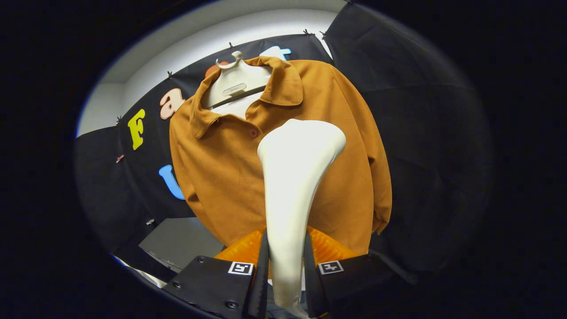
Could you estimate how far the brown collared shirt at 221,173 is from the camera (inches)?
10.6 inches.
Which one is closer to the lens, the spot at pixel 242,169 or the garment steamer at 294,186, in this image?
The garment steamer at 294,186 is closest.
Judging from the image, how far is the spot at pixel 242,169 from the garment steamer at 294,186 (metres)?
That's roughly 0.172 metres.
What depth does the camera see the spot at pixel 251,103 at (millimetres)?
235 millimetres or so.
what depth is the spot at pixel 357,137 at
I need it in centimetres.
About 24.0 centimetres from the camera.
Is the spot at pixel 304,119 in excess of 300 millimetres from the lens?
no
